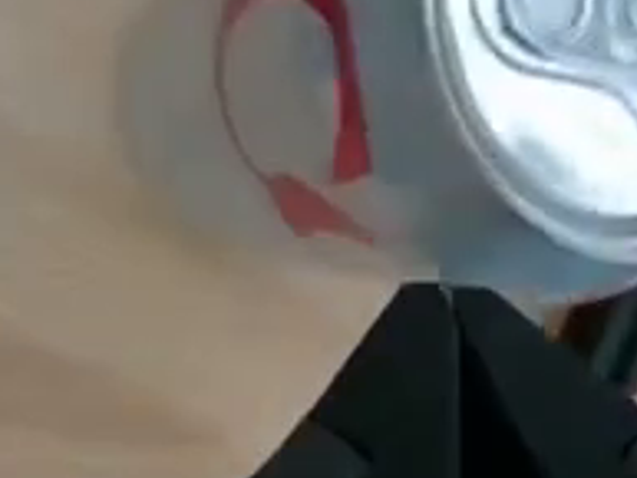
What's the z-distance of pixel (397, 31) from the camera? 10.2 centimetres
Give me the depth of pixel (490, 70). 10.2 centimetres
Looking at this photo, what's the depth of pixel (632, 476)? 6.7 centimetres
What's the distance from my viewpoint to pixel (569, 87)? 10.5 centimetres
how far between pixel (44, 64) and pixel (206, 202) 4.0 centimetres
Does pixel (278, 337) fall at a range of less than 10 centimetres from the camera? No
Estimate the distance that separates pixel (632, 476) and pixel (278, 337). 14.7 centimetres
